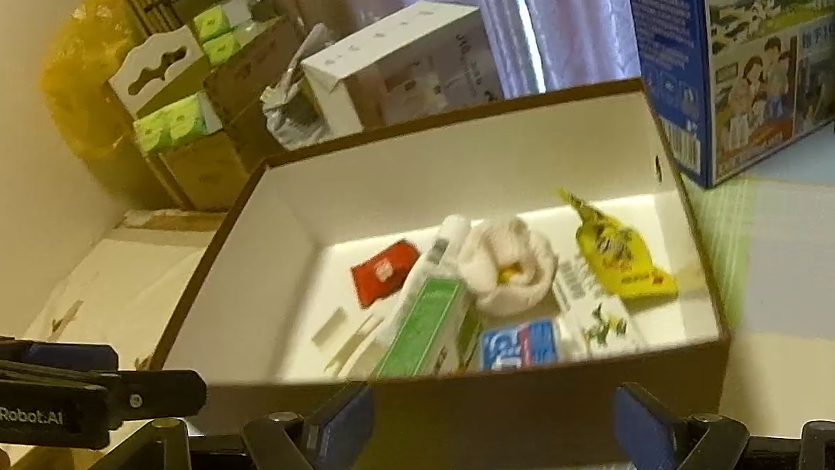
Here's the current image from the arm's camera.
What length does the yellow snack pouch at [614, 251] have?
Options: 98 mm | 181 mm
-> 98 mm
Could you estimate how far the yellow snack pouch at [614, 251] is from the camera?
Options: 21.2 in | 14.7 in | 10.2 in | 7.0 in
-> 14.7 in
